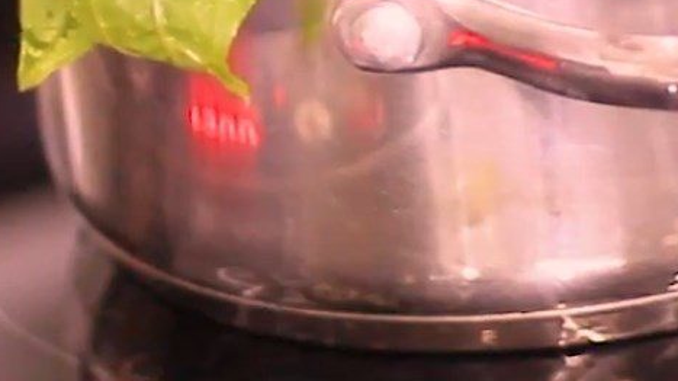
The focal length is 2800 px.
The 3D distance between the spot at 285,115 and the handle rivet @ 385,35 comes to 1.5 inches.
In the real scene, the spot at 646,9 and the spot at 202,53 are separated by 3.0 inches, point to point.
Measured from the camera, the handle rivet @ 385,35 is 18.7 inches away.
